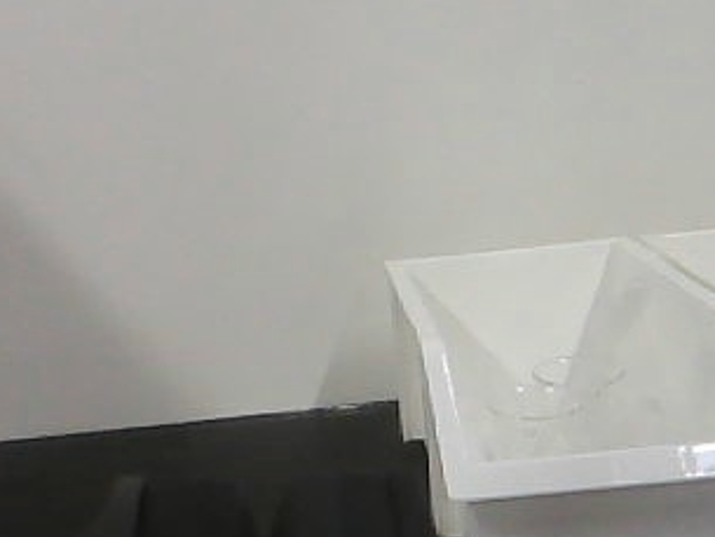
Prompt: Distance of pixel (x=162, y=167) from the lens? Give it in cm. Answer in JSON.
Response: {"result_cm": 77.4}

Prompt: Distance of pixel (x=153, y=284) from the lens? Give it in cm. Answer in JSON.
Response: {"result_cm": 79.1}

Prompt: Distance of pixel (x=186, y=528) from the lens? Give it in cm. Answer in JSON.
Response: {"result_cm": 10.1}

Prompt: Distance of pixel (x=209, y=322) from the lens? Give it in cm. Answer in JSON.
Response: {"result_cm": 79.9}

Prompt: Distance of pixel (x=683, y=85) from the lens? Give it in cm. Answer in JSON.
Response: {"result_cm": 79.2}

Prompt: Distance of pixel (x=256, y=3) from the lens? Give it in cm. Answer in JSON.
Response: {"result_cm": 75.7}

Prompt: How far from pixel (x=153, y=284) is pixel (x=186, y=528)? Give it in cm. Answer in JSON.
Response: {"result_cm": 70.1}

